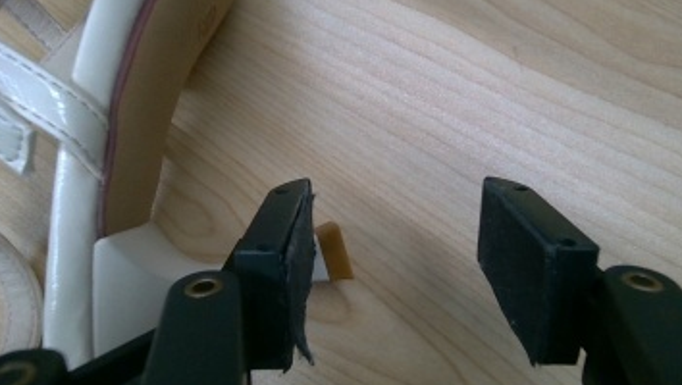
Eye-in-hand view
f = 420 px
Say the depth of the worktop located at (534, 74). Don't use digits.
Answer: fourteen centimetres
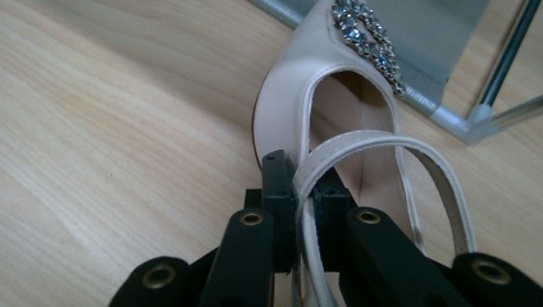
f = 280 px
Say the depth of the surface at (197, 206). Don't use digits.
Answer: sixteen centimetres
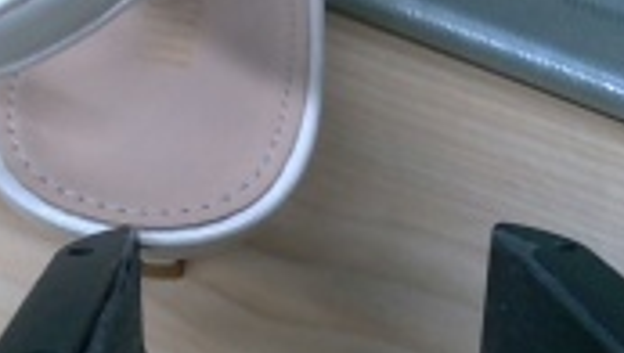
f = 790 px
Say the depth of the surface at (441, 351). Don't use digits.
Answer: seventeen centimetres
